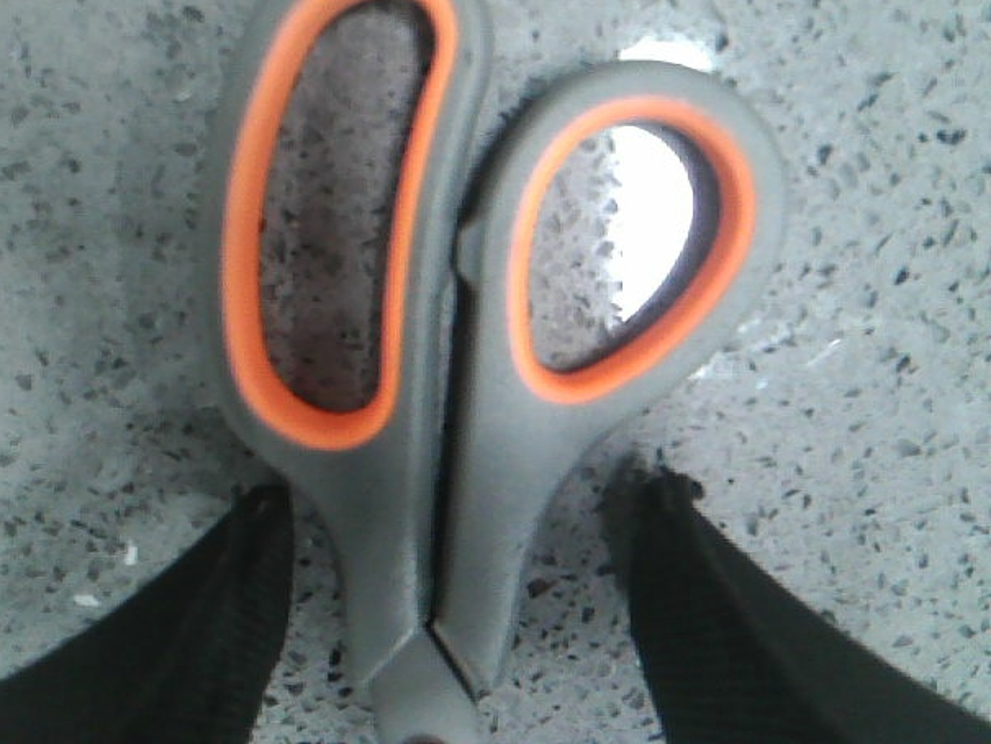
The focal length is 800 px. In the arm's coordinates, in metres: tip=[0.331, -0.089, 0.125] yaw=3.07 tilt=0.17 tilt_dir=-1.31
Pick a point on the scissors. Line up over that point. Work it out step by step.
Scissors: at (431, 510)
Going straight down, the gripper lands at: (465, 542)
Gap right in the picture: about -0.005 m
Gap up in the picture: about 0.005 m
Picture right, in the arm's axes = (cos(yaw), sin(yaw)) = (cos(3.07), sin(3.07)) = (-0.997, 0.072)
Picture up, in the arm's axes = (-sin(yaw), cos(yaw)) = (-0.072, -0.997)
Move = gap right * picture right + gap up * picture up = -0.005 * (-0.997, 0.072) + 0.005 * (-0.072, -0.997) = (0.005, -0.005) m
New position = tip + move = (0.331, -0.089) + (0.005, -0.005) = (0.336, -0.094) m
Length of the move = sqrt(0.005^2 + (-0.005)^2) = 0.007 m
Lined up before the move (within 0.02 m)? 0.007 < 0.02, so yes
